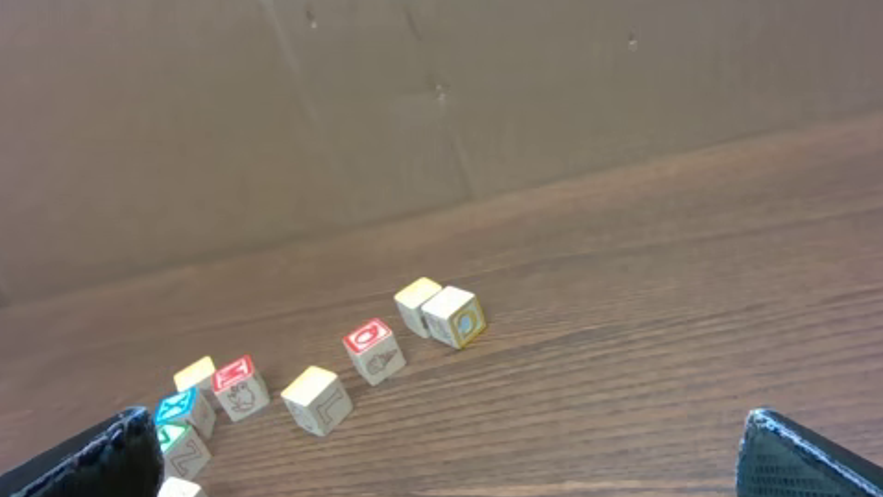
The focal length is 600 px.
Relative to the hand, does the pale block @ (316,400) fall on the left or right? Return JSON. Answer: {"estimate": "left"}
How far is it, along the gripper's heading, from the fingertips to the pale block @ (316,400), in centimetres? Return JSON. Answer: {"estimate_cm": 23.4}
